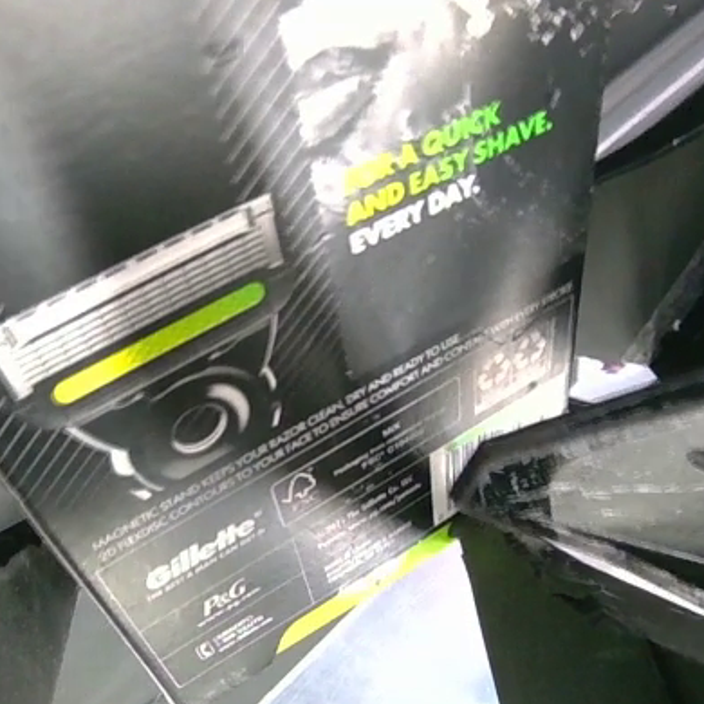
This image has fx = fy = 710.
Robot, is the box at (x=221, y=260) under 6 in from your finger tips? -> yes
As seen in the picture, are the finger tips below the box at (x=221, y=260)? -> yes
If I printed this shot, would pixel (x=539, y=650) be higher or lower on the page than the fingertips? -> lower
